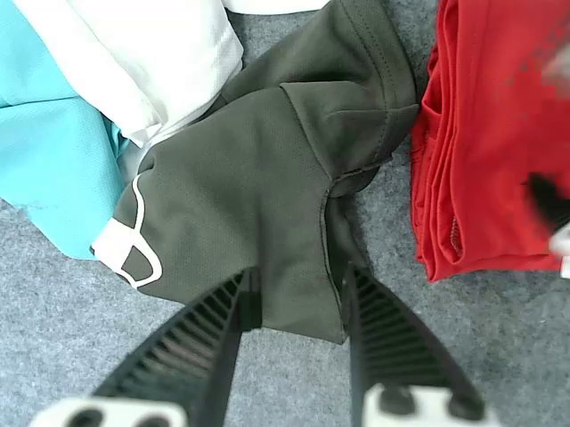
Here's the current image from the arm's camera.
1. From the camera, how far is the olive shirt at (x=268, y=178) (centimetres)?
Approximately 19.2 cm.
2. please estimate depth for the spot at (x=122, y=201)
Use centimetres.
Approximately 19.0 cm.
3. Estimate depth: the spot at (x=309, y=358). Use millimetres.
Approximately 263 mm.
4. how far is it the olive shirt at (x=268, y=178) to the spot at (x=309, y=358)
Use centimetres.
Approximately 13.5 cm.
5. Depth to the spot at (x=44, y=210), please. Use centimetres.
Approximately 23.3 cm.
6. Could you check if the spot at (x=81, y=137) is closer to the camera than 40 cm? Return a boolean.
True
